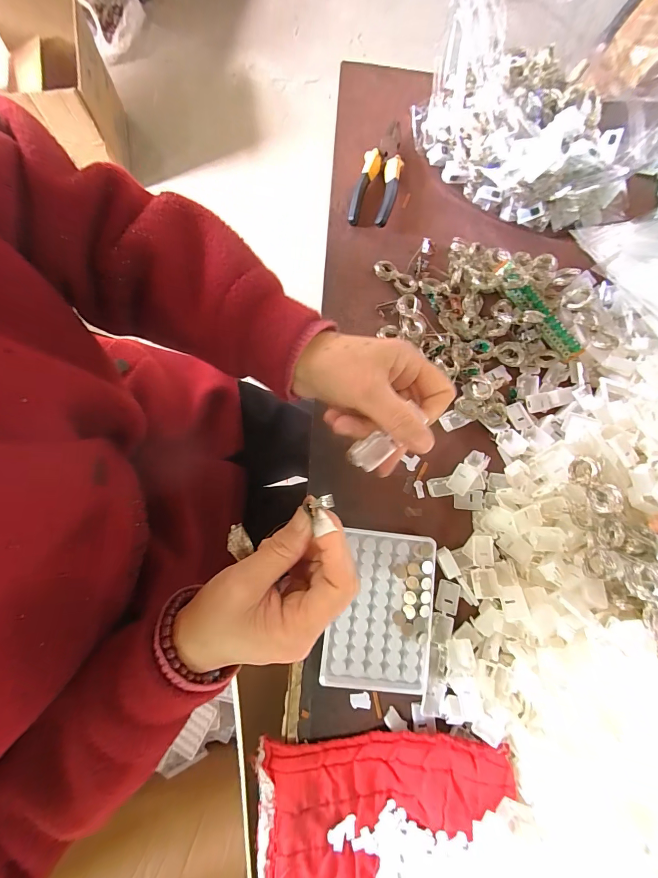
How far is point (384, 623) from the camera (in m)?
0.305
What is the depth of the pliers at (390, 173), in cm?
40.9
